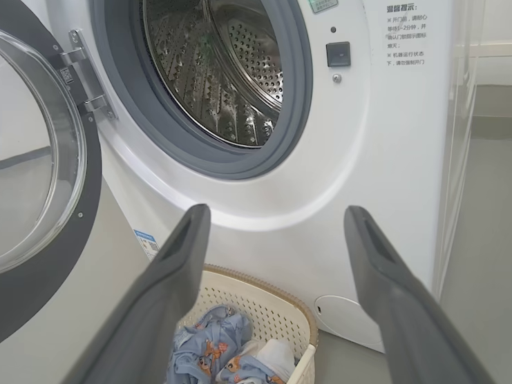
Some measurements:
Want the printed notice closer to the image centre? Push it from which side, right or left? right
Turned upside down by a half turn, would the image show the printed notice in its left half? yes
